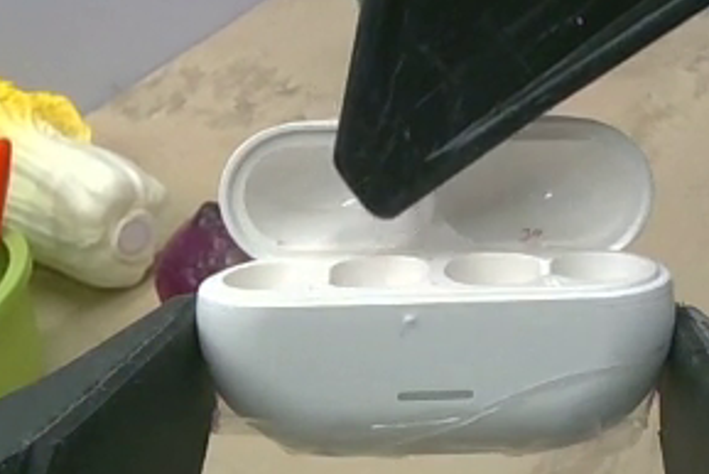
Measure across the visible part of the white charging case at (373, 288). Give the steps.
Physical size ≈ 6.4 cm
Edge pixels: (199, 292), (670, 283)
Apparent size = √((670 - 199)² + (292 - 283)²) = 471 px
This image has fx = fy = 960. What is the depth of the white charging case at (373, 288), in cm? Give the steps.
Depth = focal length · physical size / apparent size = 960 · 6.4 / 471 = 13.0 cm
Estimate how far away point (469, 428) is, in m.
0.13
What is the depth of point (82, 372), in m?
0.11
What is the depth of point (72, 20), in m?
0.76
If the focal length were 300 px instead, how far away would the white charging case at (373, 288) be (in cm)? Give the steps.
Depth = focal length · physical size / apparent size = 300 · 6.4 / 471 = 4.1 cm
